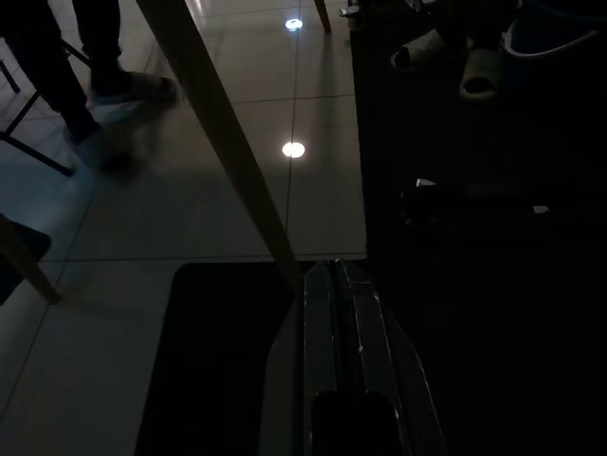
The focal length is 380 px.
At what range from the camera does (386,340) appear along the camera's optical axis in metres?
0.074

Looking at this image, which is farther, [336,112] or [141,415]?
[336,112]

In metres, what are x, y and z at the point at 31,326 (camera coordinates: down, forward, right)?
(0.224, 0.916, -0.656)

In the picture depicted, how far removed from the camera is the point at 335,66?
1.286 m

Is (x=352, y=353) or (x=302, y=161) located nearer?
(x=352, y=353)

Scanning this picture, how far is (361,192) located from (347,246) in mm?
162

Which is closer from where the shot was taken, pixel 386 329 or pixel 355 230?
pixel 386 329

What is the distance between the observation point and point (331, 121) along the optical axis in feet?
3.783

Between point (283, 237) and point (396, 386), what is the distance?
0.615 m

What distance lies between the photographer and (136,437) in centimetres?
76.3

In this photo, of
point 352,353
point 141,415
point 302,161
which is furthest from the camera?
point 302,161

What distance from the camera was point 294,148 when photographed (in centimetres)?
111.2

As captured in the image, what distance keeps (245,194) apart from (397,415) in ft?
1.790

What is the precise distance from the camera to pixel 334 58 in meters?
1.308

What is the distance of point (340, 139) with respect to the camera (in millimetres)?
1109

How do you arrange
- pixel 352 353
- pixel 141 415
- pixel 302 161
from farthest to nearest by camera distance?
pixel 302 161 → pixel 141 415 → pixel 352 353

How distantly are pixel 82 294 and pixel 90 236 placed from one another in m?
0.167

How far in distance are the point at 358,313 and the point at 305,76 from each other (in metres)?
1.306

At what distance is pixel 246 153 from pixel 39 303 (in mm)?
758

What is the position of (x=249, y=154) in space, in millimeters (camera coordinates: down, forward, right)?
(-109, 550, -82)

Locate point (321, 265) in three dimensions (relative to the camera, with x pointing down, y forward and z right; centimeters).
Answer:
(0.8, 9.6, 0.4)

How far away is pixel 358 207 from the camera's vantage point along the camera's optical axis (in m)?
0.981

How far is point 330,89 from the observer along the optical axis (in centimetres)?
122.8
